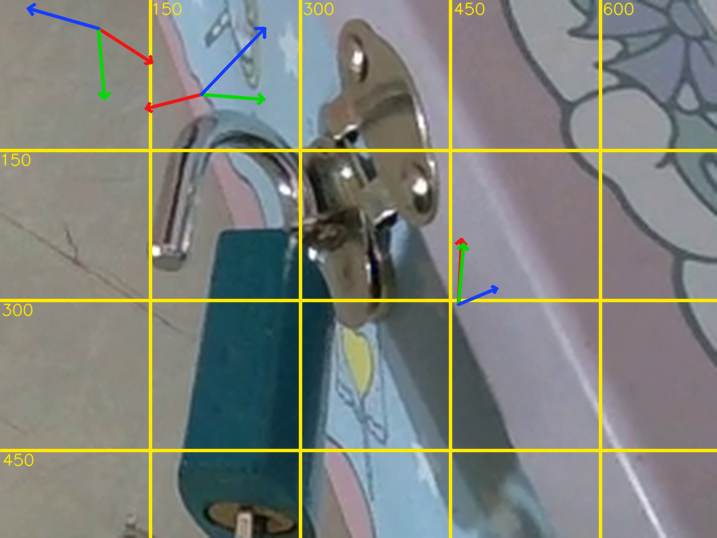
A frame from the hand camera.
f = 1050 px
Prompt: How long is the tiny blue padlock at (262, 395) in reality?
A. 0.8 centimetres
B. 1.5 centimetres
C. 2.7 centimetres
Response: C

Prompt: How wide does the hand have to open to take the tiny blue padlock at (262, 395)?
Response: 1.3 centimetres

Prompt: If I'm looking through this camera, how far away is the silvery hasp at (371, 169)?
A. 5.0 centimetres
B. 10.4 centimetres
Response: B

